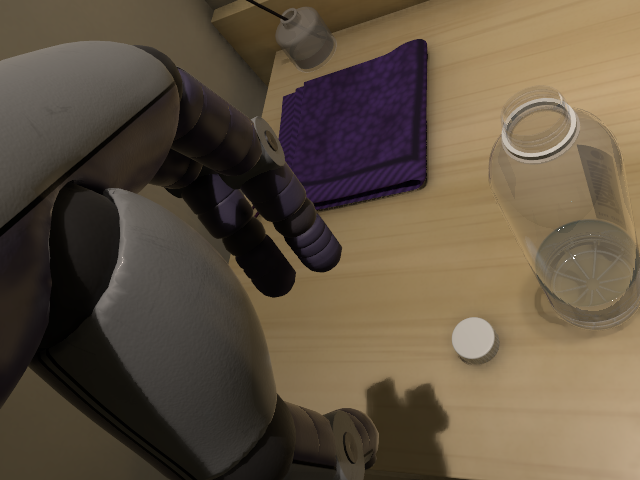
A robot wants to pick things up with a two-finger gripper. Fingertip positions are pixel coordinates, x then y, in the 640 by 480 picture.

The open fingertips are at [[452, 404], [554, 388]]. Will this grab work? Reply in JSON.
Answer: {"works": false, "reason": "misses"}

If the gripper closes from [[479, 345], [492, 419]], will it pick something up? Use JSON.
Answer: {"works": false, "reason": "finger_hits_object"}

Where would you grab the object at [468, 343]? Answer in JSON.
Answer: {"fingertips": [[450, 367], [505, 318]]}

